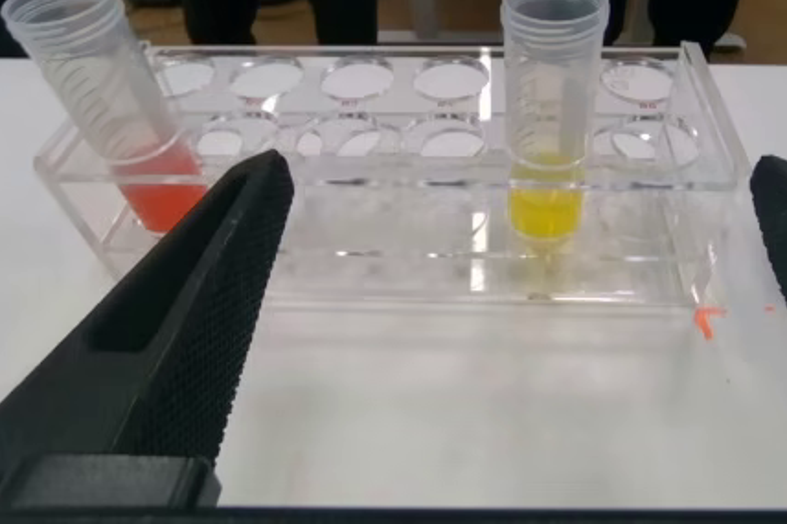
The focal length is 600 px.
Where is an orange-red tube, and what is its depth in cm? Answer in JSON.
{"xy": [103, 81], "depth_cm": 18.5}
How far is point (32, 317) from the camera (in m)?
0.244
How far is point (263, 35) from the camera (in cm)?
177.4
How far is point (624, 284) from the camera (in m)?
0.245
